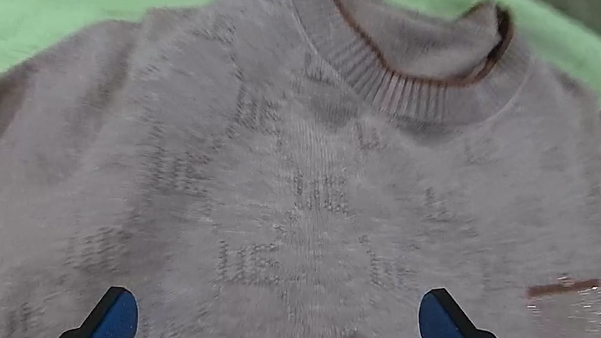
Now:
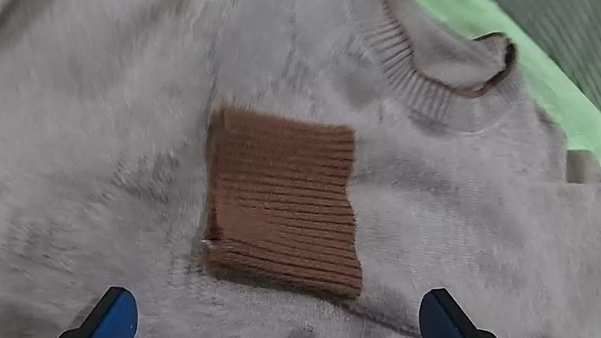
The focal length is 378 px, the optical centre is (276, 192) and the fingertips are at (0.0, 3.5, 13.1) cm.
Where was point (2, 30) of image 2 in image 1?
out of view
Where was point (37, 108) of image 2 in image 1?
[15, 206]
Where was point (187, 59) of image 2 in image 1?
[134, 128]
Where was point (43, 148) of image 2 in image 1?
[23, 241]
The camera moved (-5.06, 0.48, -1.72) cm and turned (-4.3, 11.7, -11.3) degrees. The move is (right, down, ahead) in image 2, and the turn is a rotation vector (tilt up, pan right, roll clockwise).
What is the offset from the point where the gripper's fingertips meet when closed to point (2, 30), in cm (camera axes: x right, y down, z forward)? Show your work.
Match in image 1: out of view, so can't triangulate
Depth by eye ≈ 14.4 cm
Right of the camera ≈ -14.2 cm
Down from the camera ≈ -8.4 cm
Offset = (right, down, depth) - fingertips = (-14.2, -8.4, 14.4) - (0.0, 3.5, 13.1) = (-14.2, -11.9, 1.3) cm
Between the fingers? no
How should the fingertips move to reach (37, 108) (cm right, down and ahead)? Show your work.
Match in image 1: (15, 206)
Lens distortion: too large to triangulate
Depth by eye ≈ 14.3 cm
Right of the camera ≈ -10.8 cm
Down from the camera ≈ -3.8 cm
Offset = (right, down, depth) - fingertips = (-10.8, -3.8, 14.3) - (0.0, 3.5, 13.1) = (-10.8, -7.3, 1.2) cm
Between the fingers? no
